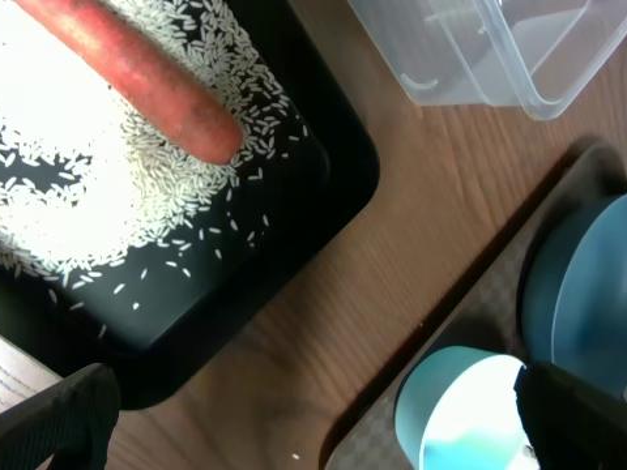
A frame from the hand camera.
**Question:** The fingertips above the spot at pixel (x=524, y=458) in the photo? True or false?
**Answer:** True.

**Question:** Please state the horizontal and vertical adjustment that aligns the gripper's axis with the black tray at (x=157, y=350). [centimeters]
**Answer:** The gripper should go 8.8 cm to the left and 8.6 cm down.

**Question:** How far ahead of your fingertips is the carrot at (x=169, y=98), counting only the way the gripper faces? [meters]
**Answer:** The carrot at (x=169, y=98) is 0.125 m ahead.

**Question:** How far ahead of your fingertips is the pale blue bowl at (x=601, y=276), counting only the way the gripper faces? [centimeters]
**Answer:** I'd say 29.9 cm.

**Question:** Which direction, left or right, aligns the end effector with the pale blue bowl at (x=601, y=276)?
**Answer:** Right!

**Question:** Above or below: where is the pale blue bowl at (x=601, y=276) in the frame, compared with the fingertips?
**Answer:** In the frame, the pale blue bowl at (x=601, y=276) is above the fingertips.

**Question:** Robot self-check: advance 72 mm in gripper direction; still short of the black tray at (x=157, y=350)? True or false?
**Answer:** True.

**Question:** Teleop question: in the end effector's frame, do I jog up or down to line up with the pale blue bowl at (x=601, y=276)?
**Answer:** It's down in the gripper's frame.

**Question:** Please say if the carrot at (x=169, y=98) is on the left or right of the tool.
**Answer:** Left, I think.

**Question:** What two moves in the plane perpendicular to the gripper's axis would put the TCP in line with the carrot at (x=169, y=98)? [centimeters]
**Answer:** In gripper coordinates, pointing the fingers straight at the carrot at (x=169, y=98) calls for a shift of 6.7 cm to the left and 4.4 cm up.

